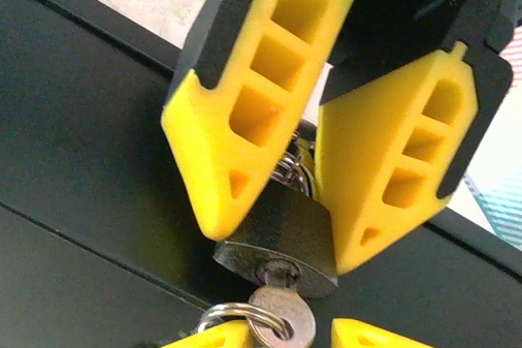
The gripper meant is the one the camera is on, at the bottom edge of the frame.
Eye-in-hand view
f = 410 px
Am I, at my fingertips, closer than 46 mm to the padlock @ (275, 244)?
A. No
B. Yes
B. Yes
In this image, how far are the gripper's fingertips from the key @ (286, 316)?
6 mm
